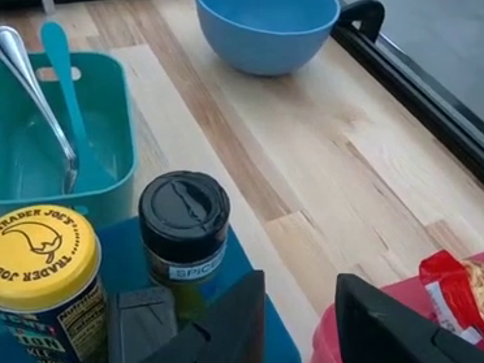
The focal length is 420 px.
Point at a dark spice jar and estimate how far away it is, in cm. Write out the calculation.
Location: (182, 202)
Edge pixels: (145, 247), (224, 247)
Size in pixels = 224 - 145 = 79 px
Real size ≈ 3.9 cm
Distance from the camera = focal length × real size / size in pixels = 420 × 3.9 / 79 = 20.7 cm
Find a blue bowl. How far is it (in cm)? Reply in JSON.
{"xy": [267, 20], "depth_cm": 49.0}
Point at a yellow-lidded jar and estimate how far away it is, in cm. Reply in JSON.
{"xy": [35, 254], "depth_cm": 17.2}
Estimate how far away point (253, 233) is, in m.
0.334
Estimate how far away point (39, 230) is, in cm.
18.0
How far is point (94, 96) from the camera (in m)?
0.377
